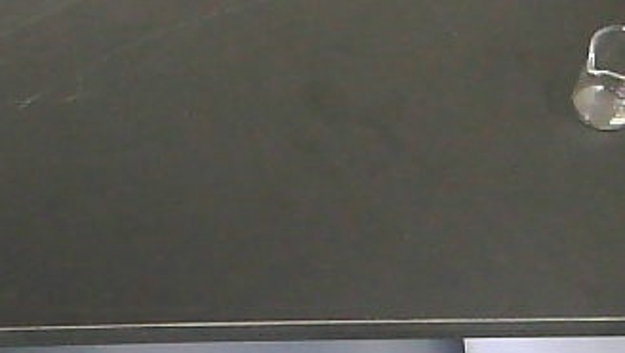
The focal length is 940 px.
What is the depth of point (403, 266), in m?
0.579
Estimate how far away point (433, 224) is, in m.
0.600
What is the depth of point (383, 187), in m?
0.618
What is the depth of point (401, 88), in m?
0.673
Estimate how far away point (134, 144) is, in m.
0.641
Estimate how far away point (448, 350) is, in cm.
135.7
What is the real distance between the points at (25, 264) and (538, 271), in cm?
31.7
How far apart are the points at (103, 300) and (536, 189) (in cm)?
28.8
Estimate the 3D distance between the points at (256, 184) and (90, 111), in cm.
13.1
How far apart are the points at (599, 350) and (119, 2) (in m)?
0.518
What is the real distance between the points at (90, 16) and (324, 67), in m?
0.187
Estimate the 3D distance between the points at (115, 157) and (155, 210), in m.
0.054
